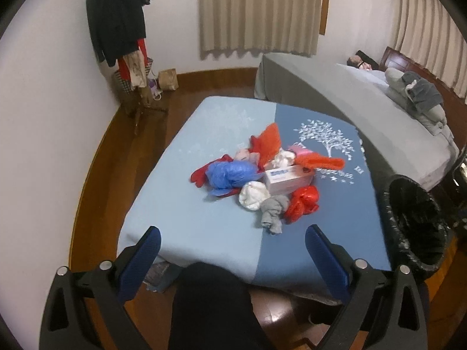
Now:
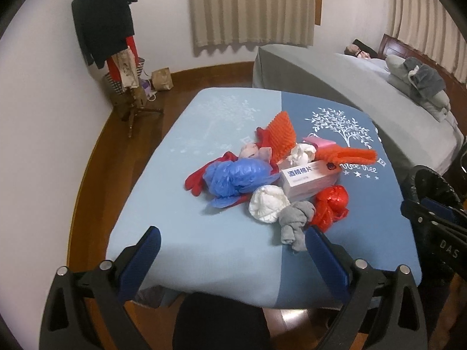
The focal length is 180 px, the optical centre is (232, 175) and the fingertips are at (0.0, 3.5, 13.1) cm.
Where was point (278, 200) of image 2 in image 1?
[261, 193]
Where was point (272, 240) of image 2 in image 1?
[255, 223]
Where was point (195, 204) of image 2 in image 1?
[197, 194]
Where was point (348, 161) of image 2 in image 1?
[318, 167]
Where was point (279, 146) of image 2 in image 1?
[267, 152]
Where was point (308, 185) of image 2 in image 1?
[286, 183]
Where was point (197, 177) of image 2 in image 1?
[200, 173]
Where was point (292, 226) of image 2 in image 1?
[270, 213]
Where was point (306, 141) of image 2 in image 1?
[290, 149]
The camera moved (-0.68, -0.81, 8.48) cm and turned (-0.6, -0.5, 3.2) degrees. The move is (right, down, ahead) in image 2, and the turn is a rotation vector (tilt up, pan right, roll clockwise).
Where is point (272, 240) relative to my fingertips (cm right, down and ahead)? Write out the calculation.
Same point in image 1: (255, 223)
Lens distortion: too large to triangulate
Estimated depth ≈ 24.4 cm
Right of the camera ≈ 5.7 cm
Down from the camera ≈ 9.4 cm
Offset = (right, down, depth) - fingertips = (5.7, 9.4, 24.4) - (0.0, 3.5, 13.1) = (5.7, 5.9, 11.3) cm
Would closing now pinch that exact spot? no
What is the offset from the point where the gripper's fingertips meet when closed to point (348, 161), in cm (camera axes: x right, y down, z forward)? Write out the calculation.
Same point in image 1: (318, 167)
Lens distortion: too large to triangulate
Estimated depth ≈ 21.6 cm
Right of the camera ≈ 16.3 cm
Down from the camera ≈ -1.9 cm
Offset = (right, down, depth) - fingertips = (16.3, -1.9, 21.6) - (0.0, 3.5, 13.1) = (16.3, -5.4, 8.5) cm
Would closing now pinch that exact spot? no
